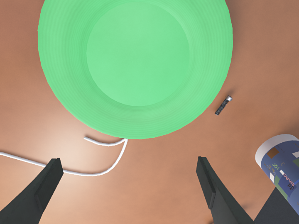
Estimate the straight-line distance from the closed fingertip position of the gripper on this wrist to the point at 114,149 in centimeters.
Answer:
12.9

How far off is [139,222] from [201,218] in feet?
0.41

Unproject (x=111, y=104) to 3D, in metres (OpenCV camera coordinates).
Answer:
(-0.044, -0.009, 0.221)

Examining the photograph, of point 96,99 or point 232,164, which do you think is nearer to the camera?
point 96,99

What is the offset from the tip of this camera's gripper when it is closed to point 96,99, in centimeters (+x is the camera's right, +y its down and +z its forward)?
(-4.6, -5.3, 7.5)

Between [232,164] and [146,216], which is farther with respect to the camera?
[146,216]

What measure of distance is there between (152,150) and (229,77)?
0.465ft

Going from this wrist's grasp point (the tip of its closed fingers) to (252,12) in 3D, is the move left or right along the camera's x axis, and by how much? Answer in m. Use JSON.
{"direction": "right", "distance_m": 0.119}

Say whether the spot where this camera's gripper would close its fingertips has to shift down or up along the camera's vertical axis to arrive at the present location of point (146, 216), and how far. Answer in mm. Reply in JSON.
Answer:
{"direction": "down", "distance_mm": 157}

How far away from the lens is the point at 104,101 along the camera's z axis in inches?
8.56

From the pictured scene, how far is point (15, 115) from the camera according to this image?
224 mm

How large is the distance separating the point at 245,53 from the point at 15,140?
30.1 cm

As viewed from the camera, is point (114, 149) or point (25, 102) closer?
point (25, 102)

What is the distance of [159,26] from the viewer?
0.607ft

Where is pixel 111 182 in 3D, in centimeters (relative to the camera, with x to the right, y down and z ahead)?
(-6.0, 11.1, 29.5)

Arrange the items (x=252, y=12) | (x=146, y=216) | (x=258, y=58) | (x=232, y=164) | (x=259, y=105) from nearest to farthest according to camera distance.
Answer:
(x=252, y=12)
(x=258, y=58)
(x=259, y=105)
(x=232, y=164)
(x=146, y=216)

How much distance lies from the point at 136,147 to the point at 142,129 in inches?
1.69

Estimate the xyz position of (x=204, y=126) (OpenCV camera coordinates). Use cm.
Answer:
(7.5, 2.0, 25.6)

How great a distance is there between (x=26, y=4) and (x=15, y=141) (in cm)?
16.6

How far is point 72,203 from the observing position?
1.027 ft

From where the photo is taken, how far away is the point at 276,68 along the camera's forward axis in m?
0.22

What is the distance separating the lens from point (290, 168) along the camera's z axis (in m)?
0.23

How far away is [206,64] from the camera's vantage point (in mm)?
202

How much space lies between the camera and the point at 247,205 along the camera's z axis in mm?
360

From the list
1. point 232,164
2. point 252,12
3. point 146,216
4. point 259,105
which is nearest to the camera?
point 252,12

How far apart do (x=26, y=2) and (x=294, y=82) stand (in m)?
0.31

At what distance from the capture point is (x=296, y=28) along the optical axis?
7.94 inches
